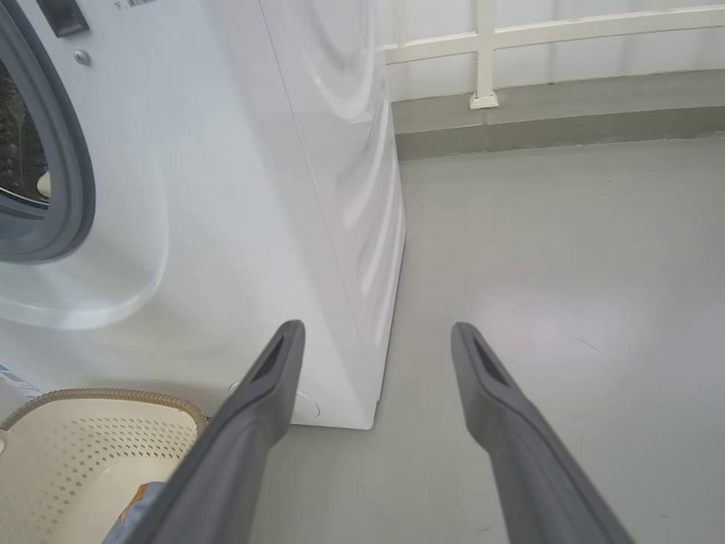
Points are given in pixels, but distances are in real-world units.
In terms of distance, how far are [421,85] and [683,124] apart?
0.619 meters

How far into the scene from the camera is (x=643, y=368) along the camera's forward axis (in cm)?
44.9

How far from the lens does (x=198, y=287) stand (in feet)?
0.991

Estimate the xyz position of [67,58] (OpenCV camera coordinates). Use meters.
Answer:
(-0.165, -0.119, 0.204)

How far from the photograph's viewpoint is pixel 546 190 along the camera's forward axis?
0.763 m

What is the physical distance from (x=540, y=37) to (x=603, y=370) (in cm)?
79.1

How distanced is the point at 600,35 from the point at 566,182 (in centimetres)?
38.2

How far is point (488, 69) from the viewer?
2.966 feet

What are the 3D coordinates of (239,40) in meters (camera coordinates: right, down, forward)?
(-0.061, -0.114, 0.183)

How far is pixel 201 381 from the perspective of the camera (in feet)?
1.371

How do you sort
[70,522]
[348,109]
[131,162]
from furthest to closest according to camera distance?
[70,522] → [348,109] → [131,162]

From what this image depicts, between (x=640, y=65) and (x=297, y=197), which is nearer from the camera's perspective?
(x=297, y=197)

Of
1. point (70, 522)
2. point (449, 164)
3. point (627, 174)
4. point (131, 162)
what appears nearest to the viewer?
point (131, 162)

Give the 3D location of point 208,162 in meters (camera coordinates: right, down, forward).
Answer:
(-0.090, -0.064, 0.219)

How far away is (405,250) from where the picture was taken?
70.4 centimetres

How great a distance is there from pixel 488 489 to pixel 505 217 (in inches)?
19.47

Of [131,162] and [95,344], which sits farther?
[95,344]

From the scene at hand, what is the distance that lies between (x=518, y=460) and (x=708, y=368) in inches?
21.02

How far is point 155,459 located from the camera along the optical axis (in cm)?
47.5

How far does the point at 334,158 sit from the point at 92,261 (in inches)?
9.11

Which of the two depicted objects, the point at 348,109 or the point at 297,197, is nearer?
the point at 297,197

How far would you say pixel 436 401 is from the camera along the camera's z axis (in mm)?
471

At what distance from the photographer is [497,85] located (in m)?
1.054
